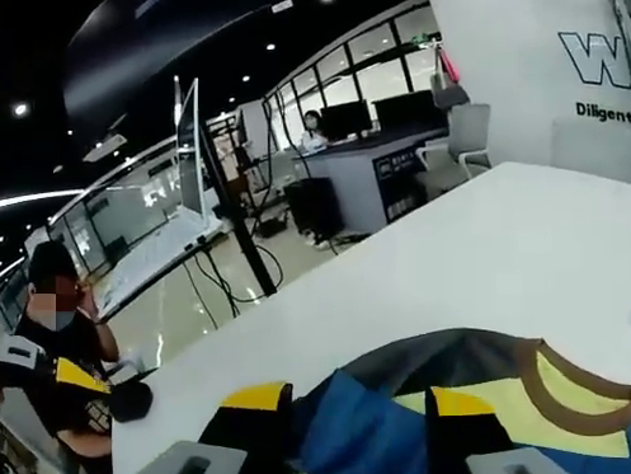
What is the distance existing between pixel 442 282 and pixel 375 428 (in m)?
0.21

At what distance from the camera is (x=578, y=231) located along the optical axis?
28.1cm

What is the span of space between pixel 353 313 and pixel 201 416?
22.7 centimetres

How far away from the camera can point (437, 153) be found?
1871mm

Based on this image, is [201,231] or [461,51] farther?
[461,51]

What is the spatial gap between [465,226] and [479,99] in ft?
6.95

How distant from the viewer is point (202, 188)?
39.4cm

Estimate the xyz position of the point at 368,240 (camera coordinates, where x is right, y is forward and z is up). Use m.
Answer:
(0.097, 0.484, -0.007)

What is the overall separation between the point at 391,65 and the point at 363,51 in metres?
0.58

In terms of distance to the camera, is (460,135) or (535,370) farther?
(460,135)

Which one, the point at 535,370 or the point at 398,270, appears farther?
the point at 398,270

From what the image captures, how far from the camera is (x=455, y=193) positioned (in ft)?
1.87

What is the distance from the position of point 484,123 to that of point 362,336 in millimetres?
1852

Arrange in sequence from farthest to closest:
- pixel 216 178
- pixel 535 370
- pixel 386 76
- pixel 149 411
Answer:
pixel 386 76
pixel 216 178
pixel 149 411
pixel 535 370

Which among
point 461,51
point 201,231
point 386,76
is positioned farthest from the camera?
point 386,76

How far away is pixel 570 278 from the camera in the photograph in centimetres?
21.5

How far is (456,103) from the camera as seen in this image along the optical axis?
181.0cm

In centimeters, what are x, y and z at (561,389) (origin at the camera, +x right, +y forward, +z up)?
(19.4, 11.8, -11.8)

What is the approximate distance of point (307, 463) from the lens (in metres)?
0.15

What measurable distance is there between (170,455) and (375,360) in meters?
0.19

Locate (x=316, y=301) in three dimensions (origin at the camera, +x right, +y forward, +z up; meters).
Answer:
(0.001, 0.366, -0.090)

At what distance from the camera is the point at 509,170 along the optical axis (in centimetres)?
62.7

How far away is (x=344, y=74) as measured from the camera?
147.52 inches
